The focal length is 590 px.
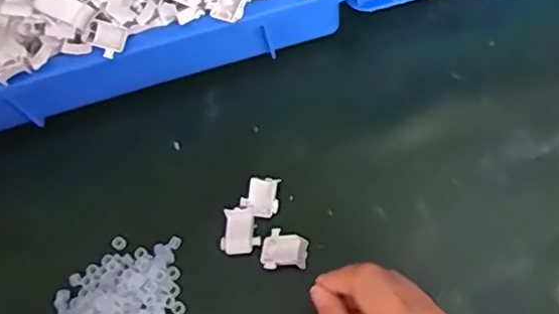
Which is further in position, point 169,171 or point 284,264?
point 169,171

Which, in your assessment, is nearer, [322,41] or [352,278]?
[352,278]

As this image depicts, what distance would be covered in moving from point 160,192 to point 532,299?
0.973 ft

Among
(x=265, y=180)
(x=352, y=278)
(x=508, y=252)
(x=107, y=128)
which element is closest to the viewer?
(x=352, y=278)

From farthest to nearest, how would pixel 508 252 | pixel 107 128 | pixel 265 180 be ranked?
pixel 107 128 → pixel 265 180 → pixel 508 252

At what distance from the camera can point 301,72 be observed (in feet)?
1.72

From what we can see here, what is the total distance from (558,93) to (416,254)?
0.621ft

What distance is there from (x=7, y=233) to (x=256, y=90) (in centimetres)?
23.4

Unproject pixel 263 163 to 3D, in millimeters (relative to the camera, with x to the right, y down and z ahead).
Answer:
(-11, 4, 487)

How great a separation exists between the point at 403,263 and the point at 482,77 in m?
0.18

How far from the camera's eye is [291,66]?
1.725 ft

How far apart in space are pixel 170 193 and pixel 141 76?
0.341 ft

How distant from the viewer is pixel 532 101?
0.48m

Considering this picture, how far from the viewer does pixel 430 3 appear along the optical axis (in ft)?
1.78

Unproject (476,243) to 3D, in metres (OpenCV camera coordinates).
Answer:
(0.150, 0.065, 0.438)

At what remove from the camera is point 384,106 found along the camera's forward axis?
0.50 m

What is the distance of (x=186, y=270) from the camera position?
1.537 ft

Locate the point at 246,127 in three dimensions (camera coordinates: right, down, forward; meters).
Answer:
(-0.026, -0.026, 0.506)

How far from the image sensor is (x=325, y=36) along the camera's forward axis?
53.7cm

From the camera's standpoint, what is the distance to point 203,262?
0.47 m

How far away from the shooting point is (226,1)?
0.46 m

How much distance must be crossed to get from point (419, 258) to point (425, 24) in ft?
0.74

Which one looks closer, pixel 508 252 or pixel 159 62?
pixel 508 252
